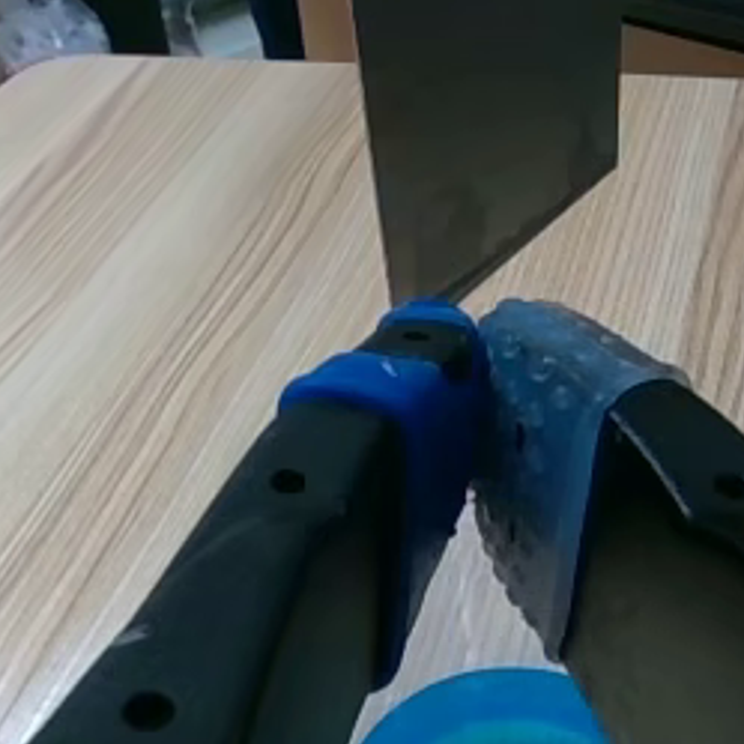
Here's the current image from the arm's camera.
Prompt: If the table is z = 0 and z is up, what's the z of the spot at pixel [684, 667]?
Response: Around 20.3 cm.

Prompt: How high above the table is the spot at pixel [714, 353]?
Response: Around 0.0 cm.

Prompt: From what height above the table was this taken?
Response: Around 28.1 cm.

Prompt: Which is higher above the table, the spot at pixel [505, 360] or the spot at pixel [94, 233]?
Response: The spot at pixel [505, 360].

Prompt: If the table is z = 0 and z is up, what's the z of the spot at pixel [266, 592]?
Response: Around 22.0 cm.

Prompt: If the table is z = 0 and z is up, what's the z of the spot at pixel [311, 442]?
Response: Around 21.4 cm.

